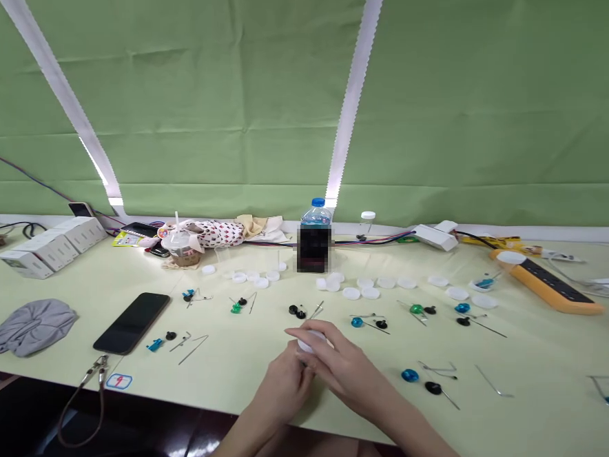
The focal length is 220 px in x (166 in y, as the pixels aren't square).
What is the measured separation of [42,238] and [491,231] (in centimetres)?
139.3

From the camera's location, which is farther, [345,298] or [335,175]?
[335,175]

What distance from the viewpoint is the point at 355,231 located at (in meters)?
0.733

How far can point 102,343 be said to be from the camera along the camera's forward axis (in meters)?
0.325

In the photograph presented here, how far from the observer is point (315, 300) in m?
0.500

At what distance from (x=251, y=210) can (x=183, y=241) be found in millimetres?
258

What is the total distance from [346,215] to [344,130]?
29.8 cm

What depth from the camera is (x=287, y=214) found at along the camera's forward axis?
720 mm

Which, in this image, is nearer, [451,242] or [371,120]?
[371,120]

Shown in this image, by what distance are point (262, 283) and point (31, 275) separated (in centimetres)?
67.7

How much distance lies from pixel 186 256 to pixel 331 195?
1.583 feet

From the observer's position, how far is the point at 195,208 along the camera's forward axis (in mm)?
663

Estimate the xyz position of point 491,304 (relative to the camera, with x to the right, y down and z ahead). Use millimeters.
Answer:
(379, 212, 557)

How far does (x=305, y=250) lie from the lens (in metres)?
0.555

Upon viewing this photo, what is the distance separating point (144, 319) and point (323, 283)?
408 millimetres

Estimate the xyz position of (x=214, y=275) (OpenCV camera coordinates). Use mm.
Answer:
(-235, 167, 538)

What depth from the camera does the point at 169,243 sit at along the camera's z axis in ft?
1.652

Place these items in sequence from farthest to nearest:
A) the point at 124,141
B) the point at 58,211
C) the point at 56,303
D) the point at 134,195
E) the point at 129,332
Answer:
the point at 58,211, the point at 134,195, the point at 124,141, the point at 56,303, the point at 129,332

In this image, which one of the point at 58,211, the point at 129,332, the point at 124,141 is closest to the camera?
the point at 129,332

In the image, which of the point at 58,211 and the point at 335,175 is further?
the point at 58,211

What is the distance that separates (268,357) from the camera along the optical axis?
368 millimetres

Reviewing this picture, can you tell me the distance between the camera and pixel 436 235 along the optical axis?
698mm

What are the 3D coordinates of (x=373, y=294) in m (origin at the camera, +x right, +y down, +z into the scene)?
(0.148, 0.196, 0.532)
